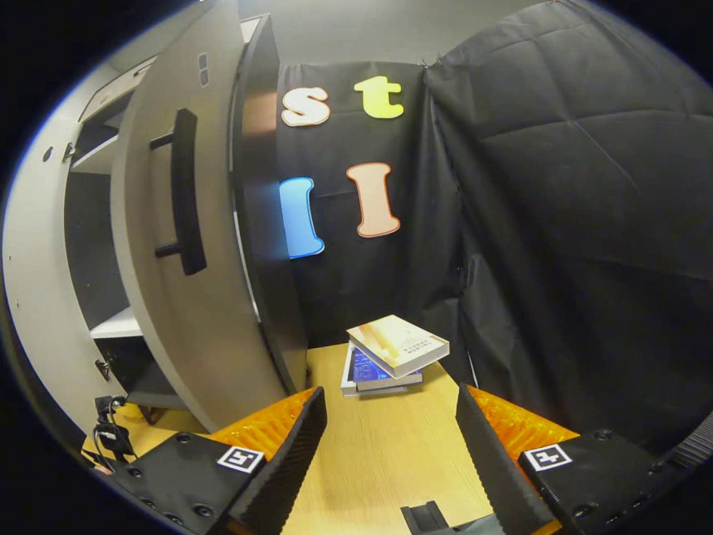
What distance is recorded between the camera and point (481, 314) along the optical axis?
86.8 centimetres

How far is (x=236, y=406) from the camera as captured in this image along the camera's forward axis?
24.3cm

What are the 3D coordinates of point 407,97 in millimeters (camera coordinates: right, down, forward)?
(185, -828, 892)

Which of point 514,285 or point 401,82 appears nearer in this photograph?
point 514,285

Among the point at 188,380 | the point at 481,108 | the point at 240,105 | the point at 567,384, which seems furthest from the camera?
the point at 481,108

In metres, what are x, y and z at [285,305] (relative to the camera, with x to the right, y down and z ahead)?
(-0.156, 0.091, 0.559)

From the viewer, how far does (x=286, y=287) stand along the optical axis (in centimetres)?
60.5

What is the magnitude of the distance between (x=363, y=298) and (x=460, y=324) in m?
0.396

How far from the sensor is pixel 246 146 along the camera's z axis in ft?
1.194

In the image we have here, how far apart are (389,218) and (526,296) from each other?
0.568m

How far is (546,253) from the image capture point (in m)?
0.555

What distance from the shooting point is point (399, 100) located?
891 mm

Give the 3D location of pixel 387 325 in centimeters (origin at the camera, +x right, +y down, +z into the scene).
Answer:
(9.1, 19.8, 77.6)

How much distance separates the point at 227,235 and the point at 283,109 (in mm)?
798

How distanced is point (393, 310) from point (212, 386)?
845 mm

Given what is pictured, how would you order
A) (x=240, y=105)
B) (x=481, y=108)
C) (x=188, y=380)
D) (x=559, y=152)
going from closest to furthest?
(x=188, y=380), (x=240, y=105), (x=559, y=152), (x=481, y=108)

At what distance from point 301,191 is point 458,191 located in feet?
1.860

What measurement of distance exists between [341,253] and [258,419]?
0.847 meters

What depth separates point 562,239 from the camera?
487 mm

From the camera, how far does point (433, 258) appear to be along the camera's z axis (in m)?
0.968

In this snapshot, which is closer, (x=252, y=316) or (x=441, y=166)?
(x=252, y=316)

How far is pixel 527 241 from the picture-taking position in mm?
623

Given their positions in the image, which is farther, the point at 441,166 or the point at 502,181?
the point at 441,166
